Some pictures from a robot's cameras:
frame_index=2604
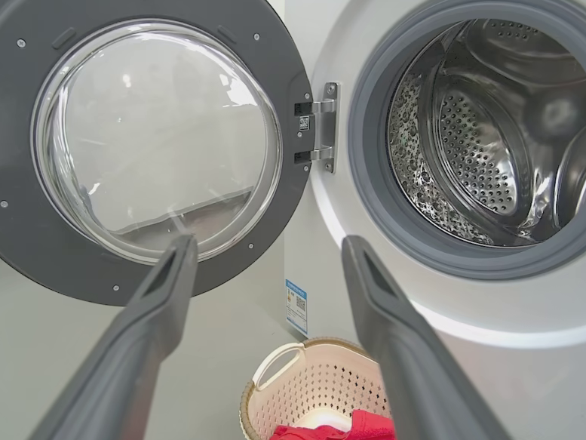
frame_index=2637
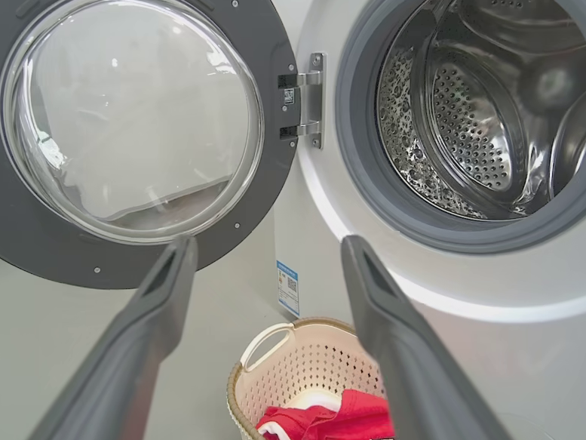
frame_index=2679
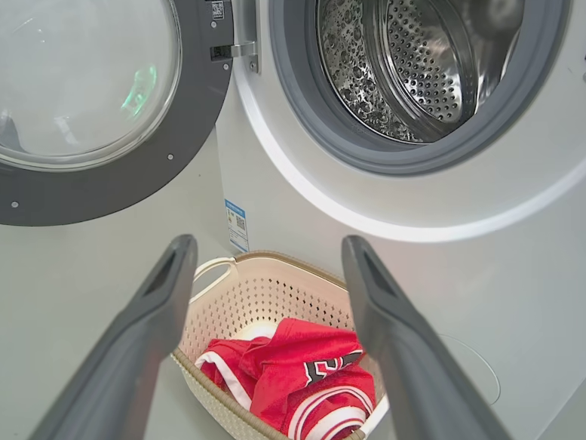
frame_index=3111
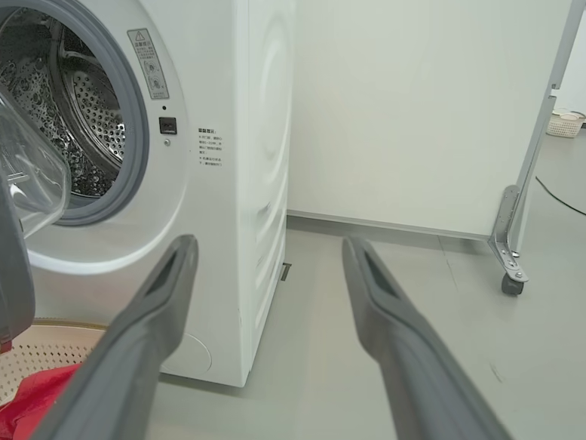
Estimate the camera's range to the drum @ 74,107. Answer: The z-distance from the camera to the drum @ 74,107 is 853 millimeters.
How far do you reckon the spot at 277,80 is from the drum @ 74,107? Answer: The distance from the spot at 277,80 to the drum @ 74,107 is 540 millimeters.
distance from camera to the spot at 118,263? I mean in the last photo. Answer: Along the camera's viewing axis, the spot at 118,263 is 542 millimeters out.
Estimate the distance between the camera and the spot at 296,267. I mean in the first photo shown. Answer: The spot at 296,267 has a depth from the camera of 701 millimeters.
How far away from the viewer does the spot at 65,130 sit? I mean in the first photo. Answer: The camera's distance to the spot at 65,130 comes out to 352 millimeters.
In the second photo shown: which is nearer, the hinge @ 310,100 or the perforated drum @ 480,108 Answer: Checking the hinge @ 310,100 against the perforated drum @ 480,108, the one with less depth is the hinge.
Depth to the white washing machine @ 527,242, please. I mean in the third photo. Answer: The white washing machine @ 527,242 appears at a camera distance of 361 millimeters.
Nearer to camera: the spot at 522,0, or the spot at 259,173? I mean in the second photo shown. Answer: Depth-wise, of the spot at 522,0 and the spot at 259,173, the nearer is the spot at 259,173.
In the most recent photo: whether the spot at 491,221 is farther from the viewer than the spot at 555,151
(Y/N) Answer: N
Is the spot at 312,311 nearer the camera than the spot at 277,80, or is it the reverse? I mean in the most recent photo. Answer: Looking at the spot at 312,311 and the spot at 277,80, the camera sits closer to the spot at 277,80.
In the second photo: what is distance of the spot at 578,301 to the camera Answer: Measured from the camera, the spot at 578,301 is 383 millimeters away.
